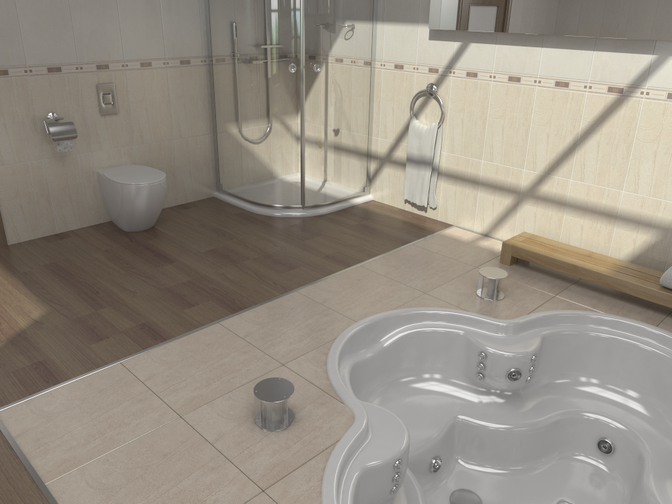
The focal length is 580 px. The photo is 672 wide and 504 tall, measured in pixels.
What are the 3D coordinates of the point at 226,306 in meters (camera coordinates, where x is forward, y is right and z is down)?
(2.98, -0.56, 0.28)

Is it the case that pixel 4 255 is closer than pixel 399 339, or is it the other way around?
pixel 399 339

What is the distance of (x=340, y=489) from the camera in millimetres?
1925

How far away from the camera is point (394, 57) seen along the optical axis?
13.6ft

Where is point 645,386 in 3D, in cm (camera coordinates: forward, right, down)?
(285, 152, 66)

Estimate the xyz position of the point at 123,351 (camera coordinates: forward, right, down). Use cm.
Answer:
(258, -94, 44)

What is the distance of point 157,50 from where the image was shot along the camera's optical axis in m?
3.98

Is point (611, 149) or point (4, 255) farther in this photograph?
point (4, 255)

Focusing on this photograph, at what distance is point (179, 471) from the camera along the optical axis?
6.33 feet

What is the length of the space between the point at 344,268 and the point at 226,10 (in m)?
1.98

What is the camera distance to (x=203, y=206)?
14.6 feet

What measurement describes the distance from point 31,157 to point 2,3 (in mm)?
877

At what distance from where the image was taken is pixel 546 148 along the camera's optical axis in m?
3.51

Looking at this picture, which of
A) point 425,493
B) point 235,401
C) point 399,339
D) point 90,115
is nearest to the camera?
point 235,401

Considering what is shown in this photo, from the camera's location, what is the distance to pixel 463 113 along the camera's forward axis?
3.85 metres

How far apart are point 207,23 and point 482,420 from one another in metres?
3.24

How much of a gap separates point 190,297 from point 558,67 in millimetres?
2429

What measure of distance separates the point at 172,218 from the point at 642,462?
3214 mm

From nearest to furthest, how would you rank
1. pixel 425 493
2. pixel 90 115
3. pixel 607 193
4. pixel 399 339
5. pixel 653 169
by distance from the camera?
pixel 425 493, pixel 399 339, pixel 653 169, pixel 607 193, pixel 90 115

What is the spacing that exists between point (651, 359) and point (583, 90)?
4.93ft

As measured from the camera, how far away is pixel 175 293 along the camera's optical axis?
3.11 meters

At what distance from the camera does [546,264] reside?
333 cm

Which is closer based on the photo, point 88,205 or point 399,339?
point 399,339
